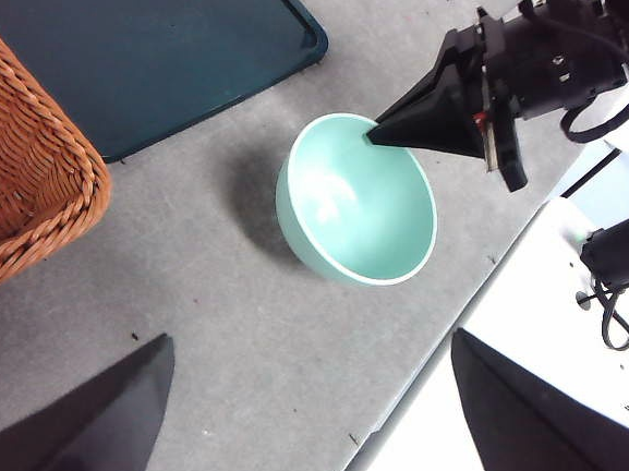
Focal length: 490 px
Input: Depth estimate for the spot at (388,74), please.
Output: 51 centimetres
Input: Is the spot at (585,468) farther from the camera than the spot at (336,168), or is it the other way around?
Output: the spot at (336,168)
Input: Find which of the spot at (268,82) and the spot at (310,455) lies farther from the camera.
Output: the spot at (268,82)
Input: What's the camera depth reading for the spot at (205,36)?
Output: 42 centimetres
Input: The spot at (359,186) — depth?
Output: 40 centimetres
